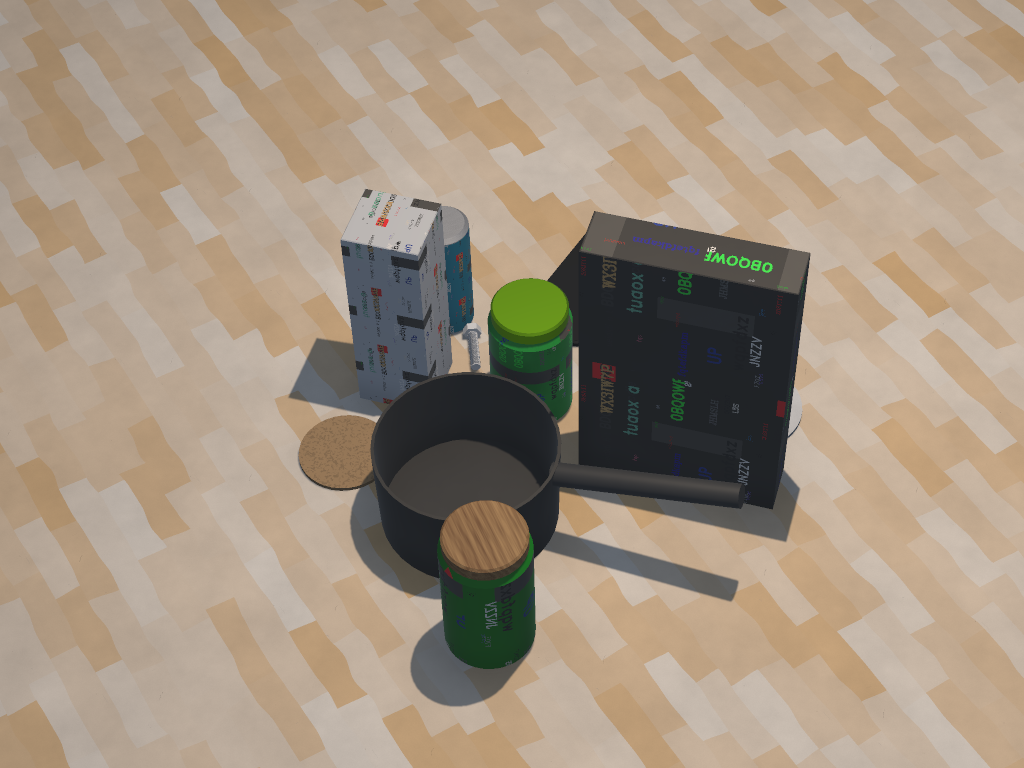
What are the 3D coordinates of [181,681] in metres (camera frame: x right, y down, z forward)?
(-0.287, 0.258, 1.792)

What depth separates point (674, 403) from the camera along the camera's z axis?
182.2 centimetres

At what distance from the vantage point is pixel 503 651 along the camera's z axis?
1768 millimetres

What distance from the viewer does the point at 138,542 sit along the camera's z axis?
189.0 centimetres

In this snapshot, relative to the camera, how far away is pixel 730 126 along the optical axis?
2229 millimetres

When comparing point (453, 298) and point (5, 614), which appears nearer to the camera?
point (5, 614)

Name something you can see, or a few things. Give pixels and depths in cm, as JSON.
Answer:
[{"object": "box", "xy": [396, 293], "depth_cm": 185.9}, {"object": "bolt", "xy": [472, 338], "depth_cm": 202.5}]

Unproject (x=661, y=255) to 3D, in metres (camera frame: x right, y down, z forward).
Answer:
(0.124, -0.106, 1.705)

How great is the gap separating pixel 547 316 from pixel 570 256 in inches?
9.21

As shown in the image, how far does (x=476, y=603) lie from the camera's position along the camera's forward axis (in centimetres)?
171.0

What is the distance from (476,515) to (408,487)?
0.213 meters

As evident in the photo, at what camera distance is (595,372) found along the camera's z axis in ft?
5.977

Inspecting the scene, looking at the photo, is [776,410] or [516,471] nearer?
[776,410]

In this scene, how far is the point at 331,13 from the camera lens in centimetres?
236.6

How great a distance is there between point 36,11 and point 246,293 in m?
0.529

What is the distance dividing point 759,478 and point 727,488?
4.54 inches

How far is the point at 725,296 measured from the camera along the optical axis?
5.576 feet
